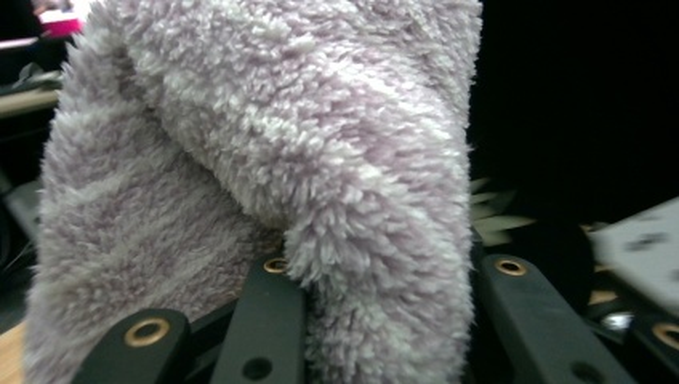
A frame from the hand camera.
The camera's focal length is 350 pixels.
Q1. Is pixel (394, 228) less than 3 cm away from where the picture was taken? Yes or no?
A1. no

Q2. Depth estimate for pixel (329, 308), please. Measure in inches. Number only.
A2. 3

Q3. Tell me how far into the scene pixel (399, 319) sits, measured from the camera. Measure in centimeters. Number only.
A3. 6

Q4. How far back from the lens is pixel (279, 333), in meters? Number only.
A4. 0.06

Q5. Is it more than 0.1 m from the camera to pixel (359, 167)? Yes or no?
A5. no

